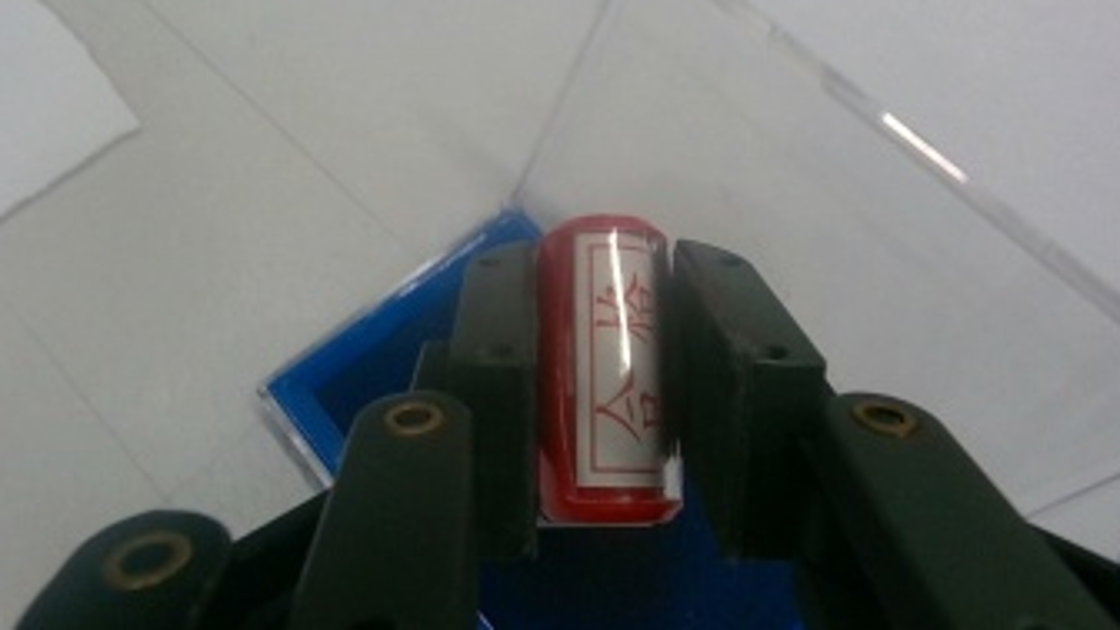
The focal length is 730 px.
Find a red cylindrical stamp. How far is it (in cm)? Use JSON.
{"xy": [611, 481], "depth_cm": 8.5}
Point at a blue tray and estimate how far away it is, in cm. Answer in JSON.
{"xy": [625, 595], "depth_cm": 16.7}
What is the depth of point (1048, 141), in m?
0.251
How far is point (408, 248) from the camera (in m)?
0.218
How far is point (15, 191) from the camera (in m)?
0.218
